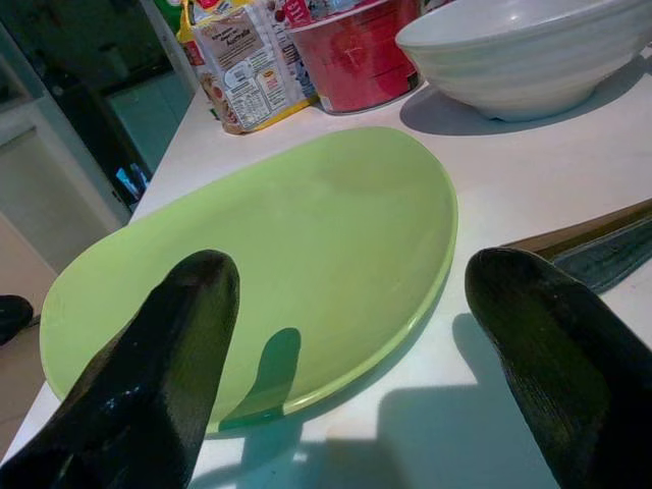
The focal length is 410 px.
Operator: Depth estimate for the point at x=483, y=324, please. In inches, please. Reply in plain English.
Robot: In camera coordinates, the point at x=483, y=324 has a depth of 3.9 in.
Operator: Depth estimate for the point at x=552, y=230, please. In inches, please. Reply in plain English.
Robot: In camera coordinates, the point at x=552, y=230 has a depth of 6.7 in.
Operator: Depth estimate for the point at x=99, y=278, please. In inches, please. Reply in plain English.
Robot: In camera coordinates, the point at x=99, y=278 has a depth of 9.7 in.
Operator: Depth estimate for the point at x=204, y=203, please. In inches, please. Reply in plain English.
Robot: In camera coordinates, the point at x=204, y=203 has a depth of 11.7 in.
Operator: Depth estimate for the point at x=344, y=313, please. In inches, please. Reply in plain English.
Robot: In camera coordinates, the point at x=344, y=313 has a depth of 6.4 in.
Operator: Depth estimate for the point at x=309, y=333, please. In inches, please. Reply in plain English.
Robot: In camera coordinates, the point at x=309, y=333 has a depth of 6.4 in.
